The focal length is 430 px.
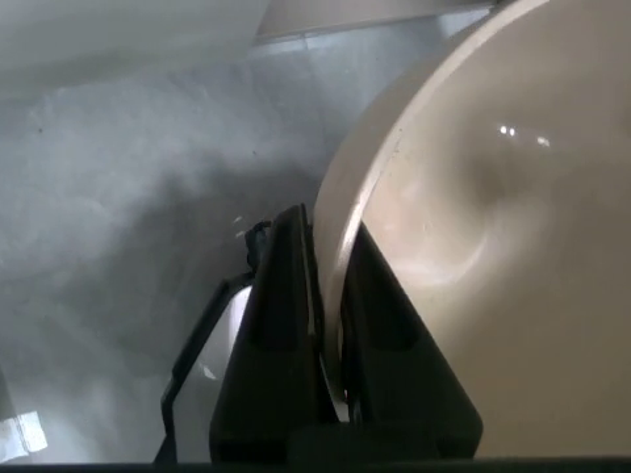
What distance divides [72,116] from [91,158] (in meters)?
0.06

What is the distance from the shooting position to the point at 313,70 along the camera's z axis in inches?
26.18

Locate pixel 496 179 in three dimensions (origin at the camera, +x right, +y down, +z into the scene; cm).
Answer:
(6.7, -2.1, 16.5)

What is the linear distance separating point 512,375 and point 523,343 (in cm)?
1.3

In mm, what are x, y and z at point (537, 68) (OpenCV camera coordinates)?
(67, -51, 136)

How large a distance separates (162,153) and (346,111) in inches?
11.60

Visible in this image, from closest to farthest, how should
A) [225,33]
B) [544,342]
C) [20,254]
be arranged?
1. [544,342]
2. [225,33]
3. [20,254]

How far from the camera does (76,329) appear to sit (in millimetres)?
615

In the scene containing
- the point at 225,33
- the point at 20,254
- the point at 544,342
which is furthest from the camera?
the point at 20,254

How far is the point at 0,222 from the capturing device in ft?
1.81

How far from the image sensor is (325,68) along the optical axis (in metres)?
0.67

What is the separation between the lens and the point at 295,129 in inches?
26.59

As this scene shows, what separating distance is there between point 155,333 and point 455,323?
0.59m

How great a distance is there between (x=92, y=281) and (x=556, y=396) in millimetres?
618

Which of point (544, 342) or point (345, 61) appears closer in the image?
point (544, 342)

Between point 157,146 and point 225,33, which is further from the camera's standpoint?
point 157,146

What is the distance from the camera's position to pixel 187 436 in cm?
45.3

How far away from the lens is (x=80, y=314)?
2.013ft

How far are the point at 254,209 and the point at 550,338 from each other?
54.9cm

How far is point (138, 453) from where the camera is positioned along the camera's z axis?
692 millimetres

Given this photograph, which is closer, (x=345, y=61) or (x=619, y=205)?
(x=619, y=205)

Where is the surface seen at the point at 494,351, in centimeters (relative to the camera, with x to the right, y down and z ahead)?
(6.6, 4.2, 16.1)

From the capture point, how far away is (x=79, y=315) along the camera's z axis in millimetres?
613
